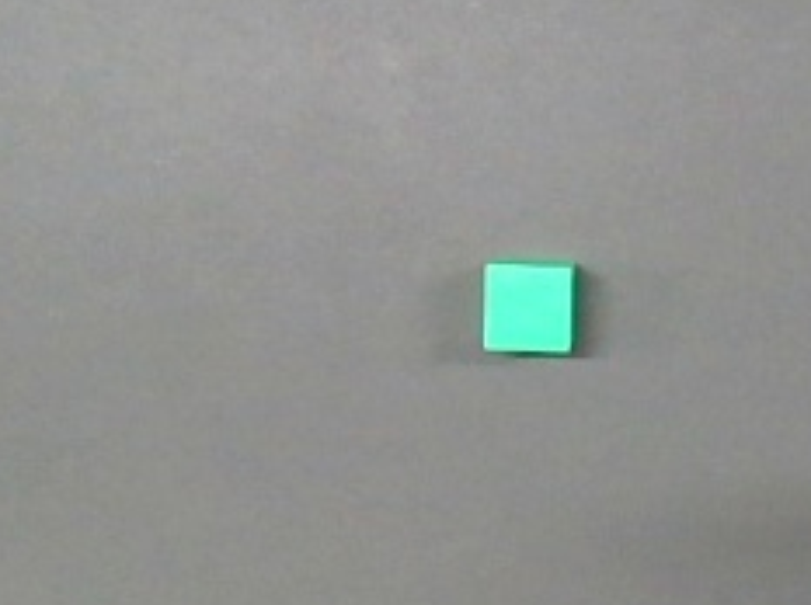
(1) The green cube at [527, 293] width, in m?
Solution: 0.04 meters
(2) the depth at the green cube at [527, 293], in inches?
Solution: 22 inches
